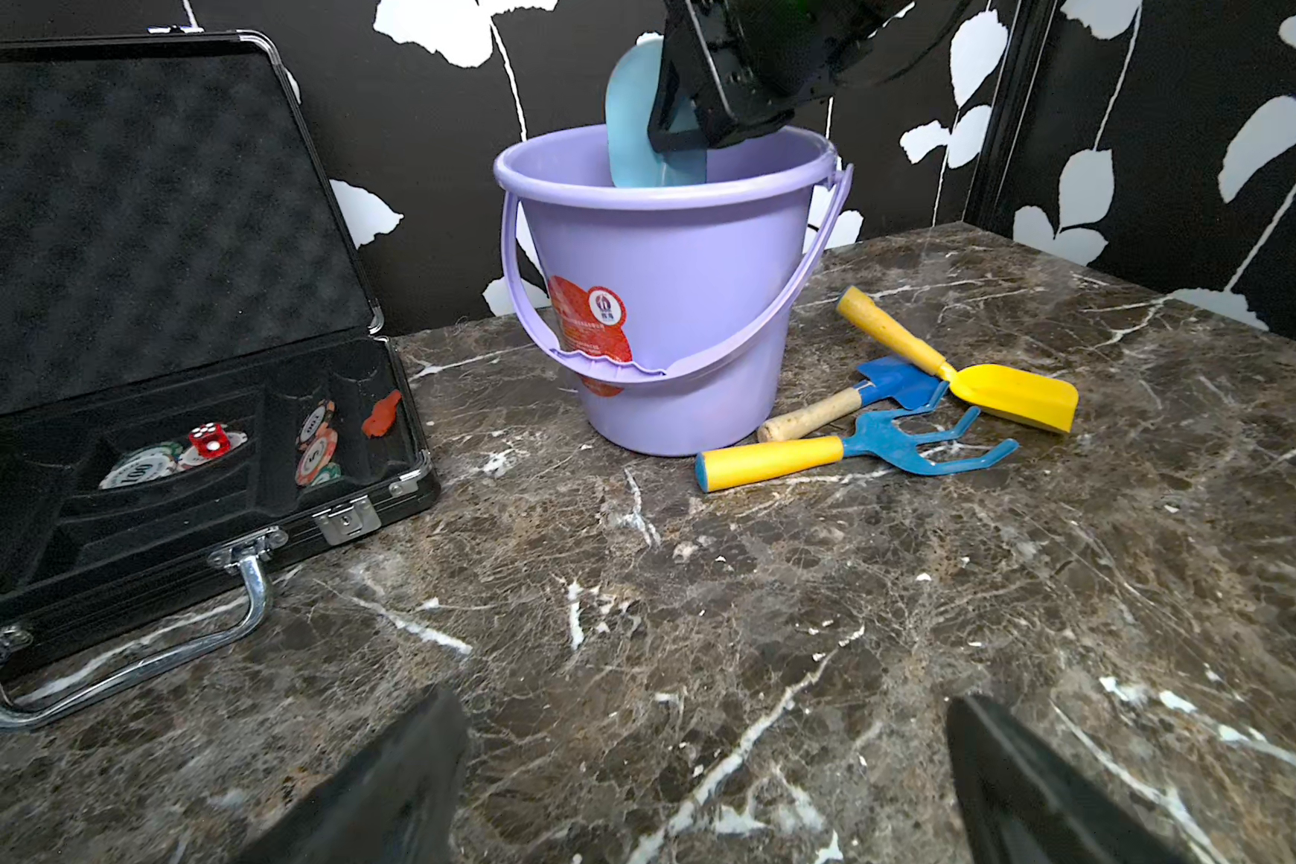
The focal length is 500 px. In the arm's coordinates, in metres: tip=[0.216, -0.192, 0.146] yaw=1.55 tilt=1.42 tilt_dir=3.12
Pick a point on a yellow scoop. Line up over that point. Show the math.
Yellow scoop: pixel (1014, 396)
Going straight down, the gripper lands: below the image
Offset right in the image ≈ 0.243 m
Offset up in the image ≈ 0.285 m
Image right, in the arm's axes = (cos(yaw), sin(yaw)) = (cos(1.55), sin(1.55)) = (0.021, 1.000)
Image up, in the arm's axes = (-sin(yaw), cos(yaw)) = (-1.000, 0.021)
Move = offset right × image right + offset up × image up = 0.243 × (0.021, 1.000) + 0.285 × (-1.000, 0.021) = (-0.280, 0.249) m
New position = tip + move = (0.216, -0.192) + (-0.280, 0.249) = (-0.064, 0.057) m
Distance to move = √((-0.280)² + 0.249²) = 0.375 m
Lined up already (within 0.02 m)? 0.375 ≥ 0.02, so no
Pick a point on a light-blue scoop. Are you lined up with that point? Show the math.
Light-blue scoop: pixel (642, 117)
Going straight down, the gripper lands: below the image
Offset right in the image ≈ -0.036 m
Offset up in the image ≈ 0.294 m
Image right, in the arm's axes = (cos(yaw), sin(yaw)) = (cos(1.55), sin(1.55)) = (0.021, 1.000)
Image up, in the arm's axes = (-sin(yaw), cos(yaw)) = (-1.000, 0.021)
Move = offset right × image right + offset up × image up = -0.036 × (0.021, 1.000) + 0.294 × (-1.000, 0.021) = (-0.295, -0.030) m
New position = tip + move = (0.216, -0.192) + (-0.295, -0.030) = (-0.079, -0.222) m
Distance to move = √((-0.295)² + (-0.030)²) = 0.297 m
Lined up (within 0.02 m)? 0.297 ≥ 0.02, so no
